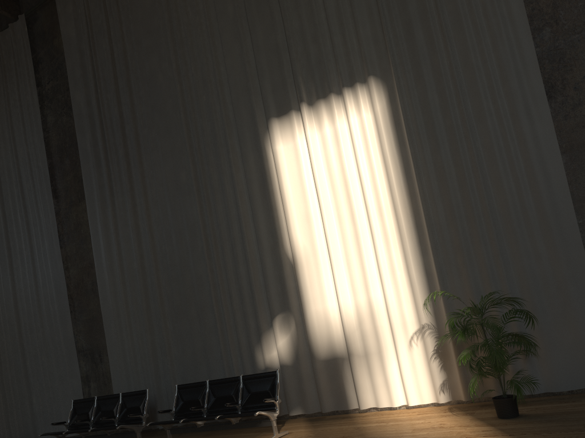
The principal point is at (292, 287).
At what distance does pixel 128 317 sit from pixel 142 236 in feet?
4.75

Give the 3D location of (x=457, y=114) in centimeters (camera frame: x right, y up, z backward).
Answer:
(203, 213, -619)

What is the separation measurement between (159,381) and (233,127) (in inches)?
174

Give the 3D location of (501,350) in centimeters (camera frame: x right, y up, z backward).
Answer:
(207, -63, -499)

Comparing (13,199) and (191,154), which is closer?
(191,154)

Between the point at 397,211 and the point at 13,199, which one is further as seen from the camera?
the point at 13,199

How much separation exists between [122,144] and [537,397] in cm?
767

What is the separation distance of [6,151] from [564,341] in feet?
35.9

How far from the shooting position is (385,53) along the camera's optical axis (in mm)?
6645

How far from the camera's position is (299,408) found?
24.0 ft

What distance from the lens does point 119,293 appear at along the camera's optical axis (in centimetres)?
914

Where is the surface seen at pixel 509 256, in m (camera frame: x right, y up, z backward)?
(2.57, 0.36, -5.96)

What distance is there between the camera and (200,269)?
816 cm

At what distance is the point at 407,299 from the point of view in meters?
6.53

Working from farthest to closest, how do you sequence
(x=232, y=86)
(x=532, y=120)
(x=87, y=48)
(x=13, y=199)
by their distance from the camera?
(x=13, y=199), (x=87, y=48), (x=232, y=86), (x=532, y=120)

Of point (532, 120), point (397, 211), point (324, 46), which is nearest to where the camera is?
point (532, 120)

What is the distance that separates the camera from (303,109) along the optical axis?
7.13 meters

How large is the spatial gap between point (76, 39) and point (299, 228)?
6.09m

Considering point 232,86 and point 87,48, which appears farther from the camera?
point 87,48

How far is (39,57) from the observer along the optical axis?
10323 mm

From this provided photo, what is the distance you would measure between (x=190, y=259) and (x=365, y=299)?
10.2ft

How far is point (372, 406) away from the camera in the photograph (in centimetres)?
682

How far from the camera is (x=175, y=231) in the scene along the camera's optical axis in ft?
27.5
